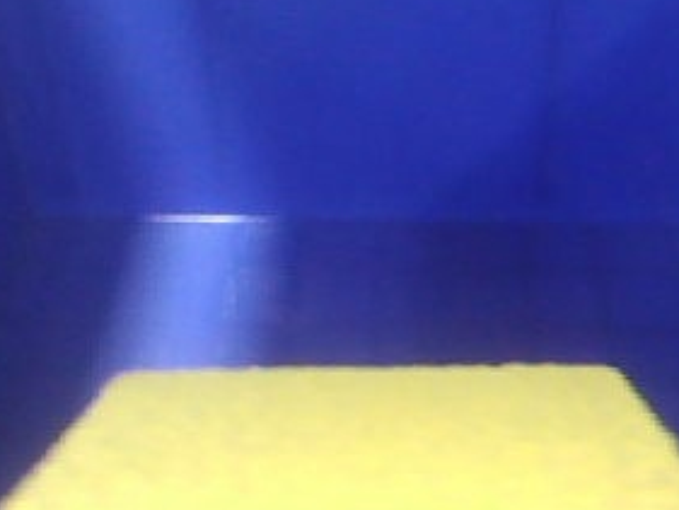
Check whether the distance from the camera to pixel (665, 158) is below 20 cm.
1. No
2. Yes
1
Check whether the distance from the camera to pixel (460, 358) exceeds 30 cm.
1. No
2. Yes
2
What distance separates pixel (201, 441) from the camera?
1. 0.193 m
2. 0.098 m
2
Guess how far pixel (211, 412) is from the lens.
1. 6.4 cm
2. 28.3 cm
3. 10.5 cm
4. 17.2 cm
3
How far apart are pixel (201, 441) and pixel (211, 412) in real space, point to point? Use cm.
0.7 cm
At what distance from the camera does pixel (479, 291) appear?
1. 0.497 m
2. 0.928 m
1
